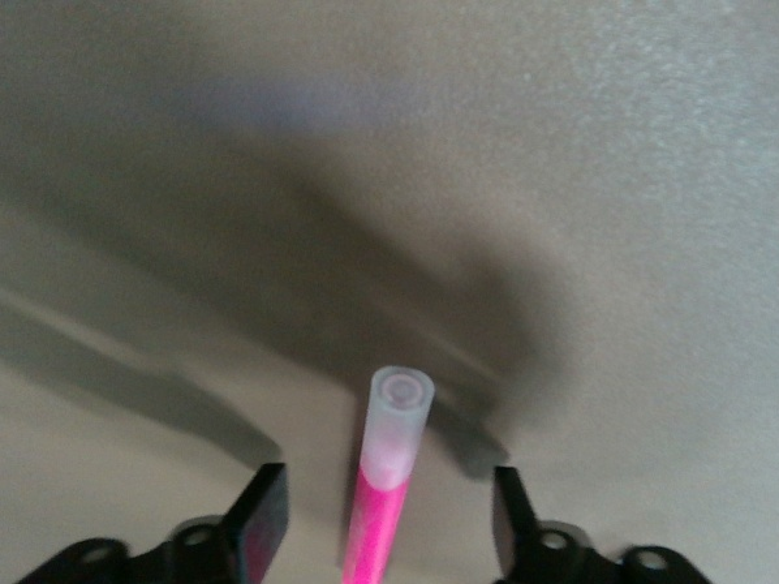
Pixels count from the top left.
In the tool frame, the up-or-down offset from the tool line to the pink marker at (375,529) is 0.7 cm down.
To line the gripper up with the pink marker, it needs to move 0.4 cm left.
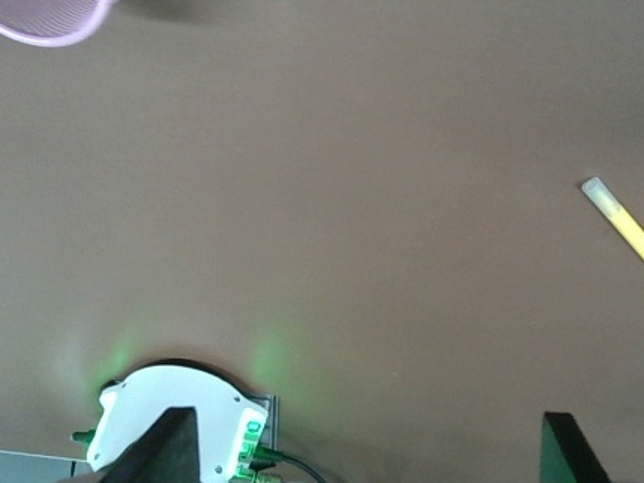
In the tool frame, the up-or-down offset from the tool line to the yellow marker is 3.1 cm up.
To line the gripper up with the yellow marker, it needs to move 19.7 cm right.
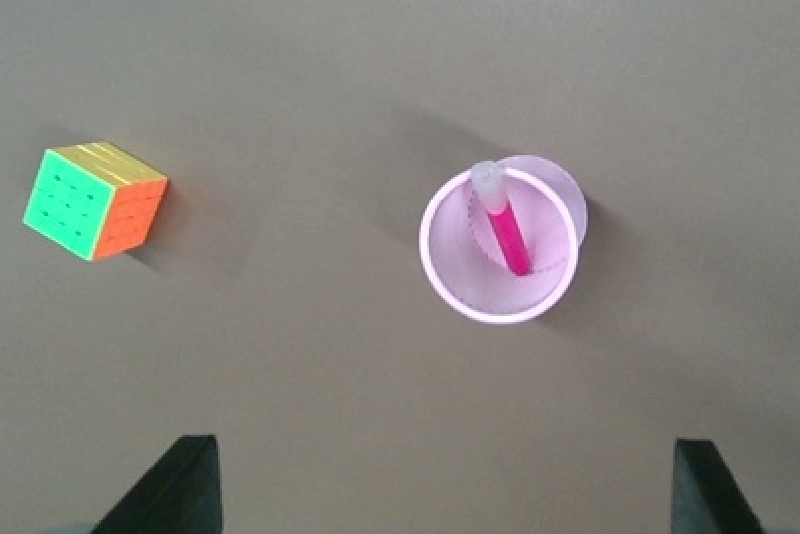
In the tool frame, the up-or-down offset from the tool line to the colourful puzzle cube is 2.6 cm up.
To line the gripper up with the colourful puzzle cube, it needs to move 26.4 cm left.
